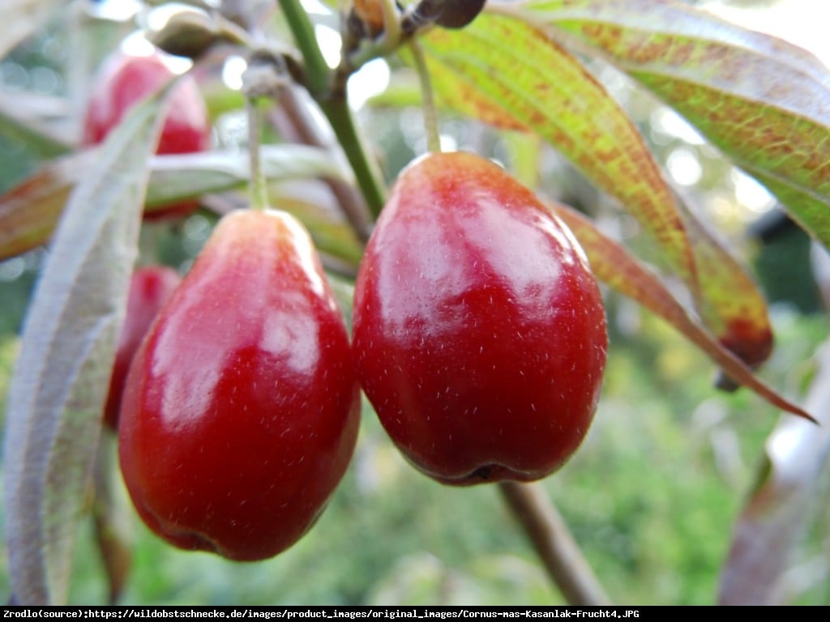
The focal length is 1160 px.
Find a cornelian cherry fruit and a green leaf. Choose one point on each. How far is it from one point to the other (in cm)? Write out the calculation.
Cornelian cherry fruit: at (241, 396), depth ~ 7.7 cm
Green leaf: at (558, 113), depth ~ 9.1 cm
Difference across the image ~ 3.1 cm
Depth difference = 9.1 - 7.7 = 1.4 cm
Distance = sqrt(difference across the image**2 + depth difference**2) = sqrt(3.1**2 + 1.4**2) = 3.4 cm
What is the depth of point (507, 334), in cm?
7.5
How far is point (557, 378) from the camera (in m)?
0.08
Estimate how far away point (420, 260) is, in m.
0.08
